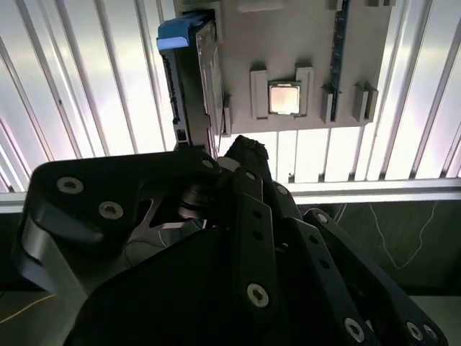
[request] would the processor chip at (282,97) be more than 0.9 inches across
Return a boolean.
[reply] true
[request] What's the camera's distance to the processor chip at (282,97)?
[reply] approximately 12.2 inches
